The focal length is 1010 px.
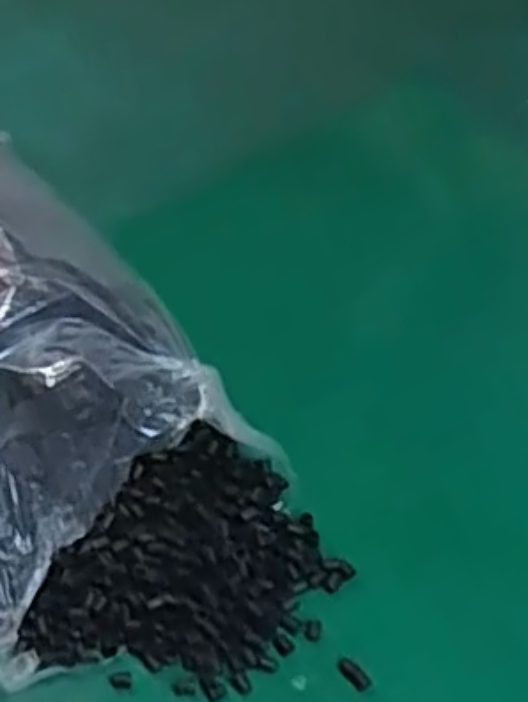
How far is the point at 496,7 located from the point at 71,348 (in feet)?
1.896

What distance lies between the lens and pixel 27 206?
52.3cm

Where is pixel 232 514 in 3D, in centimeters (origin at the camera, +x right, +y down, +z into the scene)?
(-1.5, 7.9, 48.3)

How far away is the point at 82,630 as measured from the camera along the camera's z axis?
1.445 feet

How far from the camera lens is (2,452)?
0.440 metres

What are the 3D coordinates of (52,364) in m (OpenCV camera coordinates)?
(-0.094, 0.006, 0.446)

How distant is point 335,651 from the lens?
18.06 inches

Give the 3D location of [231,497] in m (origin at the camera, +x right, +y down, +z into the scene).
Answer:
(-0.016, 0.071, 0.486)

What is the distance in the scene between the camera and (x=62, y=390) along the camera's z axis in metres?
0.435

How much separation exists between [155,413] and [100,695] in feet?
0.412

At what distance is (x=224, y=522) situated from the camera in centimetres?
47.4

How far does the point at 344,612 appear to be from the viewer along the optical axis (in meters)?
0.472

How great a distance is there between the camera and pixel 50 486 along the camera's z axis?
1.442 ft

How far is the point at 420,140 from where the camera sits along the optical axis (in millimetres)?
752

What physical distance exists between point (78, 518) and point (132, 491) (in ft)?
0.162

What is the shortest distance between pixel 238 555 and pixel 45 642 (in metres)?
0.095
